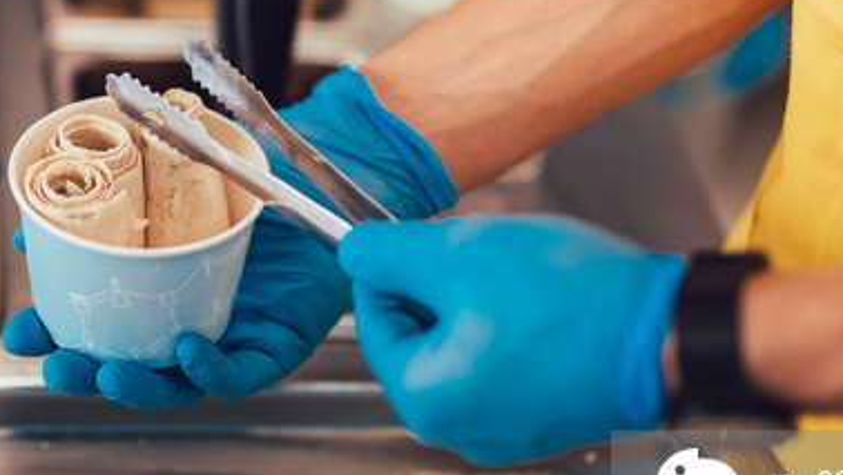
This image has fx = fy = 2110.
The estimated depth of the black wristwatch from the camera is 75.8 centimetres.
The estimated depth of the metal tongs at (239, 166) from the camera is 80.9 centimetres.
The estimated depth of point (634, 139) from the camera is 125.4 centimetres.
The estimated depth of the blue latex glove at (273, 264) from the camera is 93.6 centimetres.
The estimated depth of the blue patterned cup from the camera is 81.7 centimetres.
